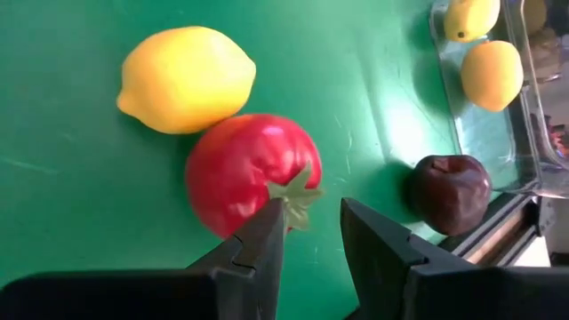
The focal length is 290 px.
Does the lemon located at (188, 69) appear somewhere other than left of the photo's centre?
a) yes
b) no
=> b)
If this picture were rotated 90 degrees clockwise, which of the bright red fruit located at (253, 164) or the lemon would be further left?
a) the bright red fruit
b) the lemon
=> a)
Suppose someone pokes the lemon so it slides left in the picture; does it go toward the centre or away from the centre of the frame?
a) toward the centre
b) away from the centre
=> b)
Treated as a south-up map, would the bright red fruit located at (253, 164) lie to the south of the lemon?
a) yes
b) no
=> b)
